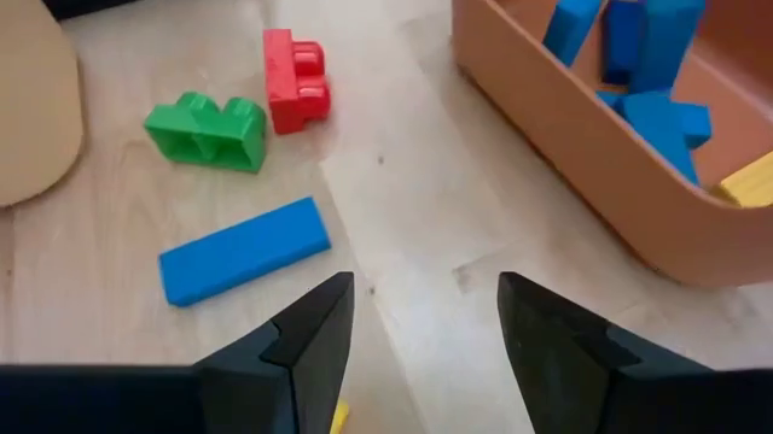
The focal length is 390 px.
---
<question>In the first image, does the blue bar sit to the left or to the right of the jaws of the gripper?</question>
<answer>left</answer>
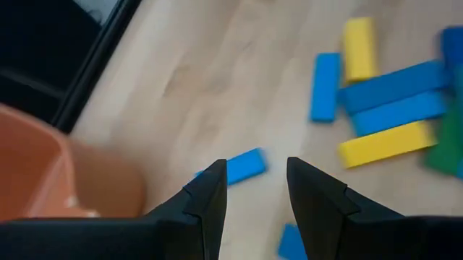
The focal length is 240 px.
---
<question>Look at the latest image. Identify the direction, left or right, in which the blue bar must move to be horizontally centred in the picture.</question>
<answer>left</answer>
